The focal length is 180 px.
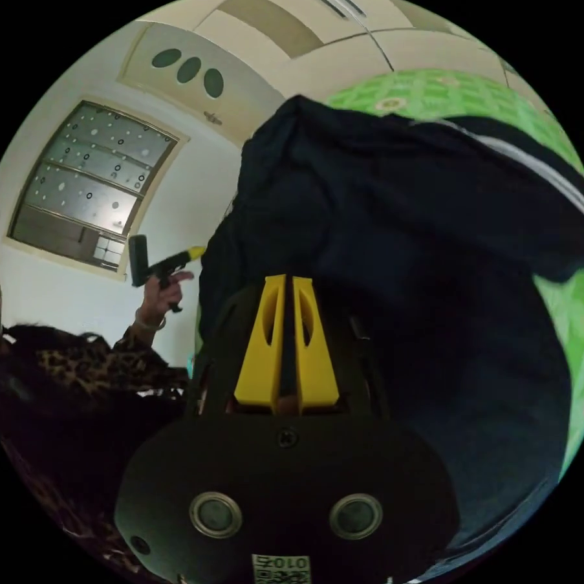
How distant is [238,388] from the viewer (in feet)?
0.199

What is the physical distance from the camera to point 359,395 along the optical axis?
0.059 m

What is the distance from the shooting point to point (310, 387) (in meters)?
0.062

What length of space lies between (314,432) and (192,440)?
3.8cm

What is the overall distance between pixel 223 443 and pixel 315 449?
0.090ft

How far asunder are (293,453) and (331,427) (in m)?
0.014

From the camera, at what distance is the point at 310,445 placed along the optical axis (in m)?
0.040

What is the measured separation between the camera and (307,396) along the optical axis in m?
0.059

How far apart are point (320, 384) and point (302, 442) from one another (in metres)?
0.025

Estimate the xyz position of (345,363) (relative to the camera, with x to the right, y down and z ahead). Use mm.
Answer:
(22, 30, 70)

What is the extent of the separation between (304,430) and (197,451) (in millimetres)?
33

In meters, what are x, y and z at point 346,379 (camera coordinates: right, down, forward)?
(0.022, 0.034, 0.065)

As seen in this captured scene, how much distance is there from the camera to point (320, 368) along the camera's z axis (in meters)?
0.069

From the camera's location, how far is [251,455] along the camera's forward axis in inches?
1.47

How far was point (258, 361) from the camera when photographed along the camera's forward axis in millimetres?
70

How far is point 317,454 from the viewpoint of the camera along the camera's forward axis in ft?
0.124

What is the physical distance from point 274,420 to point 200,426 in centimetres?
2.5

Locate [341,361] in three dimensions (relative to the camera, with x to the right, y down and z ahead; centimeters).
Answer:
(2.1, 2.9, 7.1)
